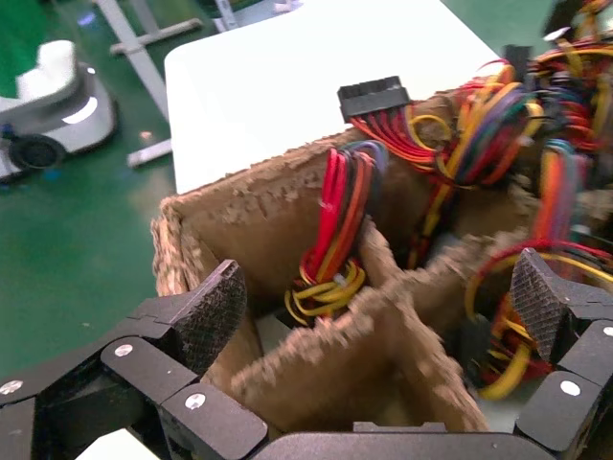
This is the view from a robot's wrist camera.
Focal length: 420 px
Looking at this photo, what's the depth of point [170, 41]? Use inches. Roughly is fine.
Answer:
I'd say 91 inches.
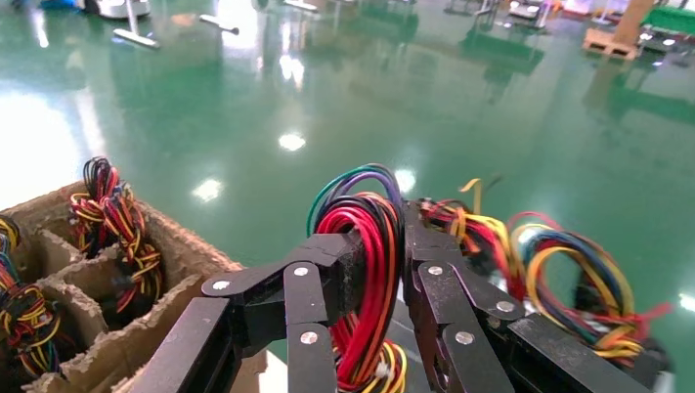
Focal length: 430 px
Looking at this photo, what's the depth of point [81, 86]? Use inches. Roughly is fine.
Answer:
I'd say 107 inches.
